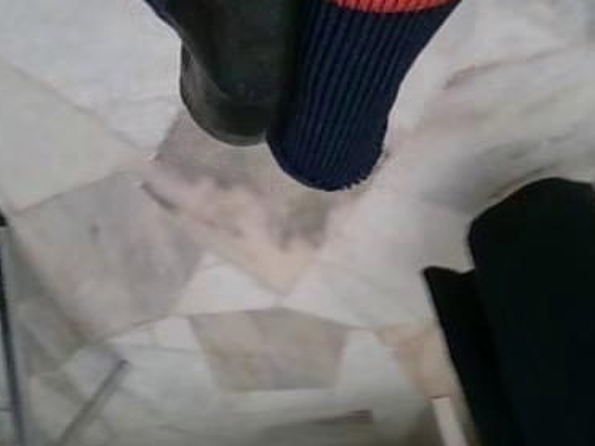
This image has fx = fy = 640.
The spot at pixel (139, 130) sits 34 inches from the camera.
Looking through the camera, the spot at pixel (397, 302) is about 46 inches away.
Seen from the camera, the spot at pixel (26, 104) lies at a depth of 32 inches.
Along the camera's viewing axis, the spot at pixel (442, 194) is 39 inches out.
